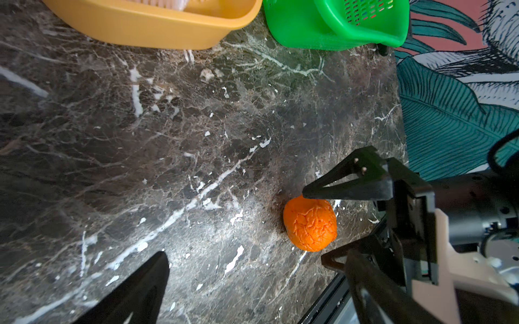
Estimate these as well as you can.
- If this image is rotated 90 degrees clockwise, would the netted orange at (309,215) end up above or below the gripper?
- Below.
- Which sideways error, right or left from the camera's view, does the netted orange at (309,215) have when the gripper is the reference?
- Right.
